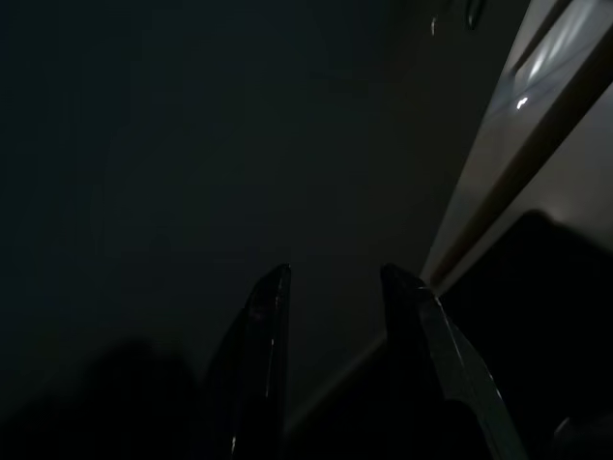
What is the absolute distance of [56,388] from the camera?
0.734 feet

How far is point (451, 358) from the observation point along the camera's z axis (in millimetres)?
73

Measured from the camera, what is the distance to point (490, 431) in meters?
0.064

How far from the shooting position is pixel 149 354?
0.260 metres
